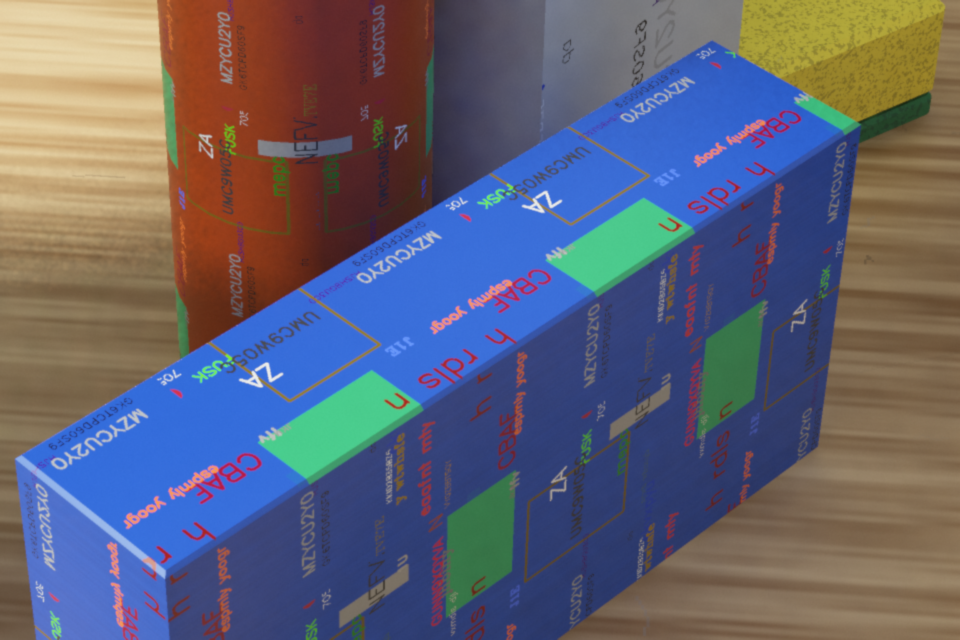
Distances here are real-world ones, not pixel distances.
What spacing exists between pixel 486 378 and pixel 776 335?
0.090 meters

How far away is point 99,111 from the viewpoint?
679mm

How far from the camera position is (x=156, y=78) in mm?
690

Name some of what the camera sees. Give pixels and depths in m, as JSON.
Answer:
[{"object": "box", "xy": [478, 394], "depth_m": 0.489}]

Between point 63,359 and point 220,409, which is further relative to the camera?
point 63,359

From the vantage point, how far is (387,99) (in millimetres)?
544

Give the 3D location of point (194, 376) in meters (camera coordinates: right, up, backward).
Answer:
(-0.048, -0.009, -0.482)

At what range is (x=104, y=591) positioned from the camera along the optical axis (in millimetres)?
466

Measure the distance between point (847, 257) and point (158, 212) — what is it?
156mm

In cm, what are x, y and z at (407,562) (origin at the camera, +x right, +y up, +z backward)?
(-1.3, -4.2, -49.8)

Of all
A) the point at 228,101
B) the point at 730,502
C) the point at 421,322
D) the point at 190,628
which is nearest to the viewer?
the point at 190,628

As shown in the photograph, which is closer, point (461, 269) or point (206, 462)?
point (206, 462)

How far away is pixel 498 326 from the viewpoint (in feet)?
1.620

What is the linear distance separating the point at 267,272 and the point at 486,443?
8.3 cm

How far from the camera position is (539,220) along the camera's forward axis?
0.516 metres

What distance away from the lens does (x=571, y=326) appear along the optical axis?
1.640 ft

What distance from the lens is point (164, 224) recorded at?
0.648 meters

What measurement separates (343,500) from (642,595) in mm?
107
